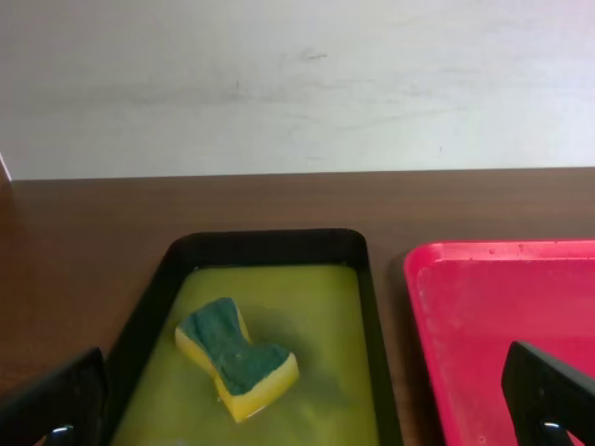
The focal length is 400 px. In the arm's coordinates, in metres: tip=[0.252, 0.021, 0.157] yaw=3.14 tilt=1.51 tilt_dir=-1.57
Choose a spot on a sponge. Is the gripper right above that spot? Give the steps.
Sponge: pixel (253, 371)
Where the gripper would land: below the picture
Offset right in the picture ≈ -0.042 m
Offset up in the picture ≈ 0.115 m
Picture right, in the arm's axes = (cos(yaw), sin(yaw)) = (cos(3.14), sin(3.14)) = (-1.000, 0.002)
Picture up, in the arm's axes = (-sin(yaw), cos(yaw)) = (-0.002, -1.000)
Move = offset right × picture right + offset up × picture up = -0.042 × (-1.000, 0.002) + 0.115 × (-0.002, -1.000) = (0.042, -0.115) m
Target = tip + move = (0.252, 0.021) + (0.042, -0.115) = (0.294, -0.094) m
Length of the move = √(0.042² + (-0.115)²) = 0.122 m
Lined up (within 0.02 m)? 0.122 ≥ 0.02, so no
